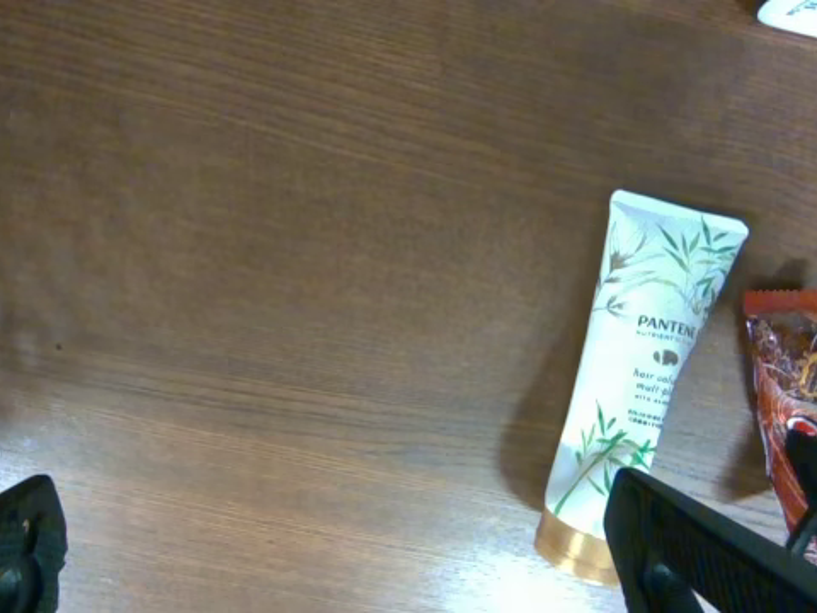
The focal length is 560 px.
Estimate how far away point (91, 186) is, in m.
0.309
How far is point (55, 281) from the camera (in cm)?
32.0
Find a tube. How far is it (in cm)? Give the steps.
Position in the image: (671, 244)
Edge pixels: (587, 578), (681, 206)
Size in pixels = sqrt((681 - 587)^2 + (578 - 206)^2) = 384 px
Actual size: about 21.2 cm
Depth = focal length * actual size / size in pixels = 560 * 21.2 / 384 = 30.9 cm
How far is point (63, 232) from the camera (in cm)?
31.4
